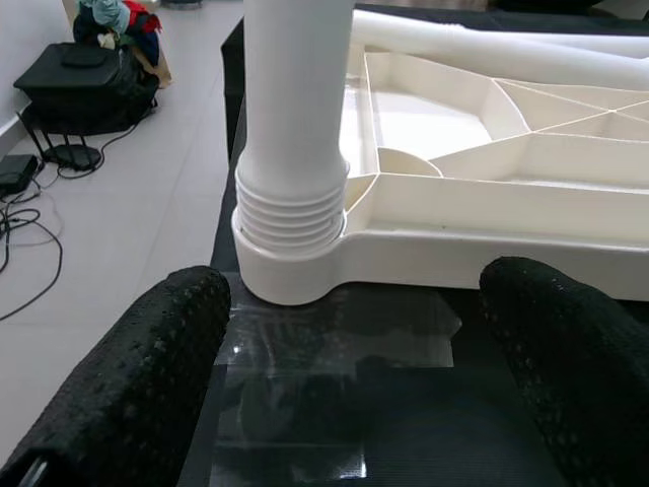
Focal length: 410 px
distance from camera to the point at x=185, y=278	0.085 m
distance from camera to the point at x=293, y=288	0.195 m
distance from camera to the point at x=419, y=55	0.401 m
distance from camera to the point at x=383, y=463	0.149 m
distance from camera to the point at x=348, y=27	0.143 m
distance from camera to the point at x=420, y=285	0.217 m
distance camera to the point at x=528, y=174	0.289 m
